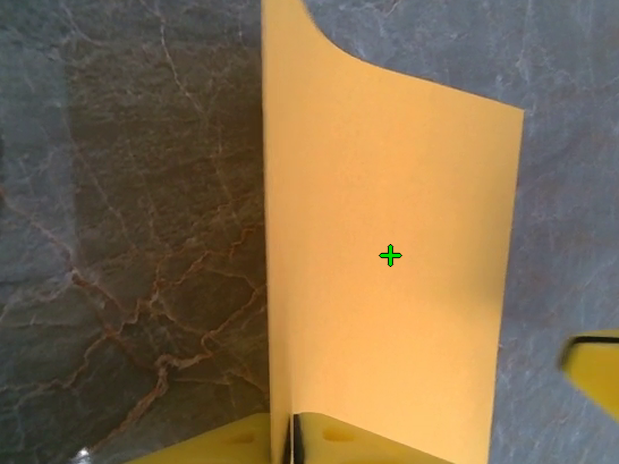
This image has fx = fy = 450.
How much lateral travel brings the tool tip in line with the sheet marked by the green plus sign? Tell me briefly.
My estimate is 3.3 cm right.
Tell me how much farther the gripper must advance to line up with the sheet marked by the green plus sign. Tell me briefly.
6.6 cm ahead.
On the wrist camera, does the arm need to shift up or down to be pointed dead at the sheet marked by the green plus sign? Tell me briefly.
Up, in its own frame.
